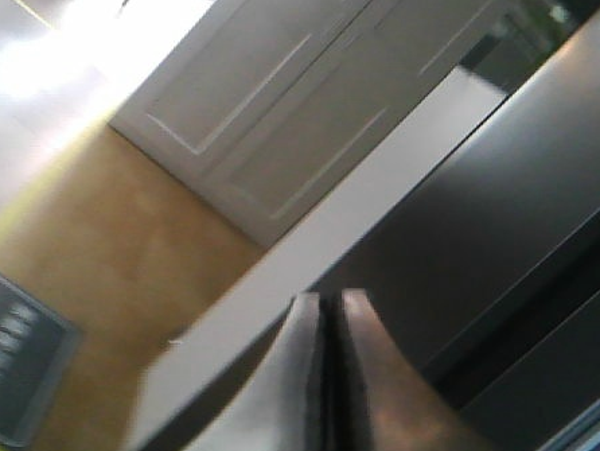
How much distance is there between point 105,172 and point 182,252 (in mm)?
407

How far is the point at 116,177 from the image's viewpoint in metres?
2.482

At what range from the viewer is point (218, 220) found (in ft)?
9.506

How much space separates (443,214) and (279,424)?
0.991 meters

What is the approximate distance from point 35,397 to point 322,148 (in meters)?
1.724

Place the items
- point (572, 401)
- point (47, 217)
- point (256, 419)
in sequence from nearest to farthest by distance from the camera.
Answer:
point (256, 419), point (572, 401), point (47, 217)

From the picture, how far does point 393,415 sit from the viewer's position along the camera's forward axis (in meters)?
0.078

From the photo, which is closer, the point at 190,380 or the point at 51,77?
the point at 190,380

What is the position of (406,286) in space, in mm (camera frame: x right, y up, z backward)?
(159, -90, -995)

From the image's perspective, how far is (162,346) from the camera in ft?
6.327

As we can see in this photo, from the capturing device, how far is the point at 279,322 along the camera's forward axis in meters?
1.342

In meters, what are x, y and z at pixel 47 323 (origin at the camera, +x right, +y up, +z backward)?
(-0.605, -0.233, -1.652)

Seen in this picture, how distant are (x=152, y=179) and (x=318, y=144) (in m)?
0.723

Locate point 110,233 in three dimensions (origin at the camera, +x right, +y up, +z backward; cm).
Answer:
(-60.7, -2.4, -216.4)

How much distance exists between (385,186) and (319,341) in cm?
134.7

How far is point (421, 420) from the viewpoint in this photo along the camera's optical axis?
0.077 metres

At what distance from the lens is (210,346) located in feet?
5.222

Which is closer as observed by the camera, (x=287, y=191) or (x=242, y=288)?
(x=242, y=288)

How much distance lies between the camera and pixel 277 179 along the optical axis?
9.683 feet

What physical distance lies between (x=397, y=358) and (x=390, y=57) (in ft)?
9.119

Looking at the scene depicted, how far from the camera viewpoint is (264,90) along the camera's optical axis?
2.786 m

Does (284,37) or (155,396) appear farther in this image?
(284,37)

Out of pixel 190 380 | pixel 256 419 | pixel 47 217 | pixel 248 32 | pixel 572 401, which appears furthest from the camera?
pixel 248 32
